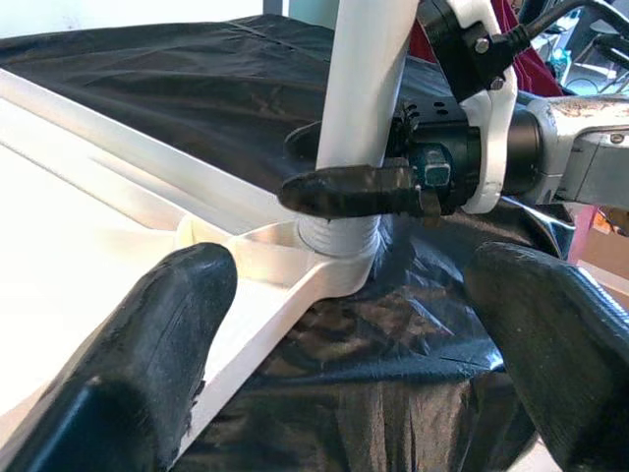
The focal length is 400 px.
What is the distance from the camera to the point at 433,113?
0.205 meters

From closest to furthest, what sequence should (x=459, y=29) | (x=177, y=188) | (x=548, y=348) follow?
(x=548, y=348) → (x=459, y=29) → (x=177, y=188)

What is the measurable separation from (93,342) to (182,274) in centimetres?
2.0

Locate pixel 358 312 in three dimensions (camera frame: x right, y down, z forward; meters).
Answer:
(0.023, 0.042, 0.223)

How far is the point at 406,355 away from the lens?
0.204 m

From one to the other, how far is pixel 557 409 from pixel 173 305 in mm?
69

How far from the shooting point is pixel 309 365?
19.5 centimetres

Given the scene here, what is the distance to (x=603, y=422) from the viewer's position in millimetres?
62

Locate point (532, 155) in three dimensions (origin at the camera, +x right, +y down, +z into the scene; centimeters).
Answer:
(10.7, -4.0, 19.9)

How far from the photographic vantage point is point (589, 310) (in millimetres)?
66

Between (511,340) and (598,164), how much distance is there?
0.157 m

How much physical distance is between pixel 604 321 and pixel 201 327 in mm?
71

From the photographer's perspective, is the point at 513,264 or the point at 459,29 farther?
the point at 459,29

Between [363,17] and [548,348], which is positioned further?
[363,17]

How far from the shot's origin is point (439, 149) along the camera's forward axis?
19.6cm

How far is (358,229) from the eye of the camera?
218 mm

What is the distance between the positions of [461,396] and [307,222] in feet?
0.383

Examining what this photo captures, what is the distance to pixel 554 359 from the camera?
0.070 meters

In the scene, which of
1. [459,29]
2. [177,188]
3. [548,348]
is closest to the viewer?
[548,348]

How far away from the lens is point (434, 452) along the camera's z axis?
0.577ft

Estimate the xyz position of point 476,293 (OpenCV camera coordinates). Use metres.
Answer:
(0.039, 0.014, 0.097)

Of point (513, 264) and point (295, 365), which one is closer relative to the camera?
point (513, 264)
